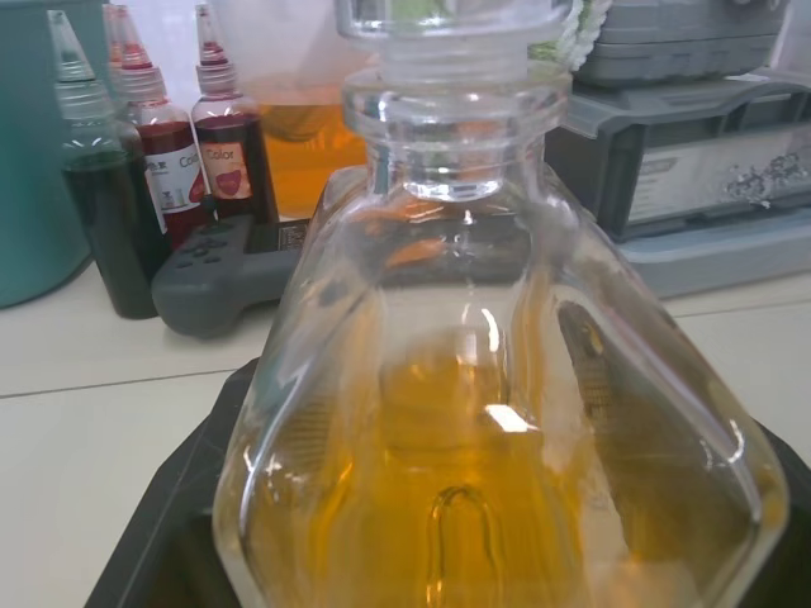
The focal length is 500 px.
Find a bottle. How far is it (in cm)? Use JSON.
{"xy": [226, 119], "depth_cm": 28.5}
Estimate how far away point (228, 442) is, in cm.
6.6
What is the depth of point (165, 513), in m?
0.06
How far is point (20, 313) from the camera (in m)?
0.28
